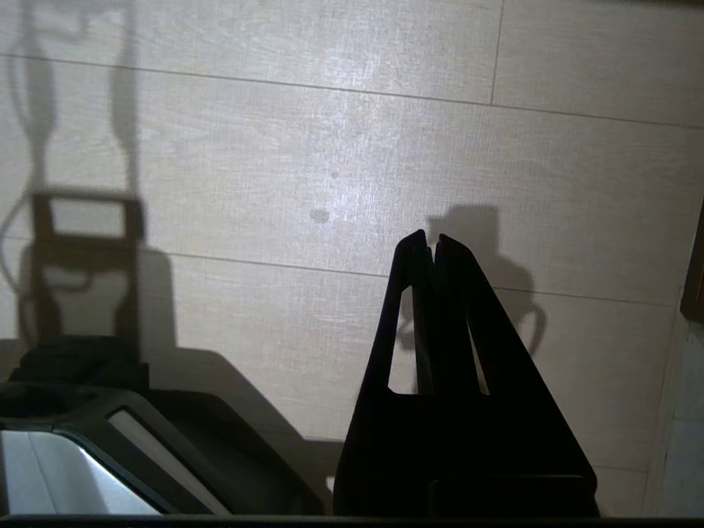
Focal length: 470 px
Camera distance of pixel [553, 373]? Use meters. Roughly is fine. -> 0.52 meters
Camera distance of pixel [152, 245]? Use meters. Roughly is fine. -> 0.56 meters
Camera distance of pixel [612, 131]? Use meters. Roughly is fine. -> 0.49 meters
Camera distance of pixel [567, 285]? Use meters. Roughly is fine. -> 0.51 meters
Camera distance of pixel [675, 473]? Use meters. Roughly is fine. -> 0.52 meters
Camera distance of pixel [30, 23]? Use meters. Roughly is fine. -> 0.54 meters
